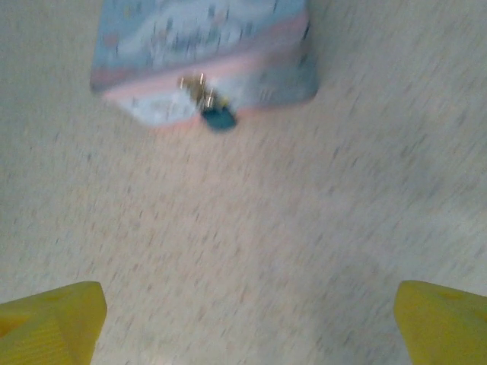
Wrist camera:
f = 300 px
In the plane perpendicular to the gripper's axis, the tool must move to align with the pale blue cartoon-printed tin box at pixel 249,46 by 0.0 in right and 2.7 in up.
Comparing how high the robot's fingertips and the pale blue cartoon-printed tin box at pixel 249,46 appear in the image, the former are lower.
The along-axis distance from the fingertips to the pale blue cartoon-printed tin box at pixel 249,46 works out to 5.7 in.
